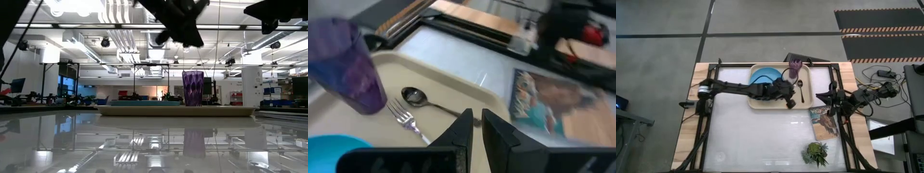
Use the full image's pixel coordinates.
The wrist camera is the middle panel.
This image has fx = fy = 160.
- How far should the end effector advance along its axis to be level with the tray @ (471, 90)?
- Approximately 217 mm
